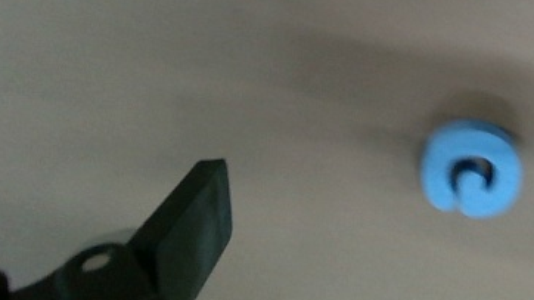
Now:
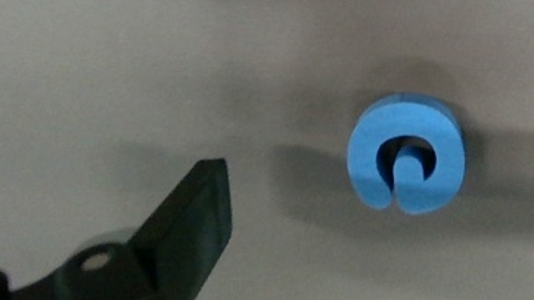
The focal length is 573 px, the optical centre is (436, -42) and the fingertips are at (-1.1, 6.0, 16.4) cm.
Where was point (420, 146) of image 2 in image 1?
[482, 165]
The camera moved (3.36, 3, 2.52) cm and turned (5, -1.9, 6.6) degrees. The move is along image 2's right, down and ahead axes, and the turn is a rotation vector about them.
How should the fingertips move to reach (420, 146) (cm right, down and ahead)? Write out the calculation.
Same point in image 1: (482, 165)
Lens distortion: small
With the camera's turn undone = (482, 165) rotated by (-5, 1.9, -6.6) degrees = (531, 216)
Parallax in x = 531 - 420 = 111 px
Pixels from centre = 531 - 436 = 95 px
Depth = (focal length * move right - pixels from centre * move ahead) / parallax = (573 * 3.36 - 95 * 2.52) / 111 = (1925.28 - 239.4) / 111 = 1685.88 / 111 = 15.2 cm
Right of the camera = (x - centre x) * depth / focal length = (420 - 436) * 15.2 / 573 = -0.4 cm
Down from the camera = (y - centre y) * depth / focal length = (146 - (-42)) * 15.2 / 573 = 5.0 cm
Offset = (right, down, depth) - fingertips = (-0.4, 5.0, 15.2) - (-1.1, 6.0, 16.4) = (0.7, -1.0, -1.2) cm
Between the fingers? maybe
